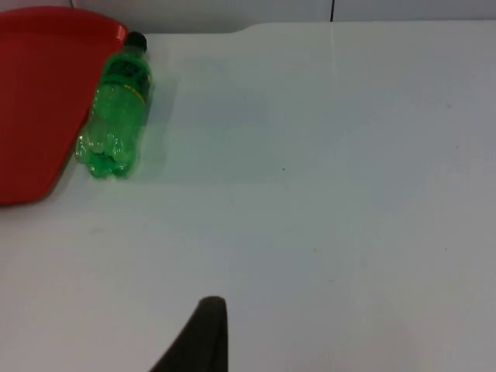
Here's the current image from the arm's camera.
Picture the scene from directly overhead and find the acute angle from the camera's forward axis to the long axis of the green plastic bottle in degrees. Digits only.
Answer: 8
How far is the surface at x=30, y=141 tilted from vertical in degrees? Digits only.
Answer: 89
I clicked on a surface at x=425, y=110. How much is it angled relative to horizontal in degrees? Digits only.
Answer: 0
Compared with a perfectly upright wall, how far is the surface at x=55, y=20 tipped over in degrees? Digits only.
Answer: 21
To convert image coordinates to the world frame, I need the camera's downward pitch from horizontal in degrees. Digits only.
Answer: 48
